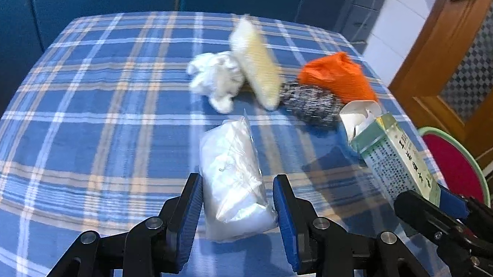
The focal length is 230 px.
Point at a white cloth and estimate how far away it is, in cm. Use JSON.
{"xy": [217, 74], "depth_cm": 19.5}
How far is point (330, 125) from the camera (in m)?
0.210
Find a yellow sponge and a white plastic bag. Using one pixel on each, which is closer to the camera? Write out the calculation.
Yellow sponge: at (246, 42), depth ~ 19.6 cm
White plastic bag: at (238, 210), depth ~ 10.2 cm
Compare the depths: 10.2 < 19.6
Answer: white plastic bag
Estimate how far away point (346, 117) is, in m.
0.143
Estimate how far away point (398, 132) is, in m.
0.129
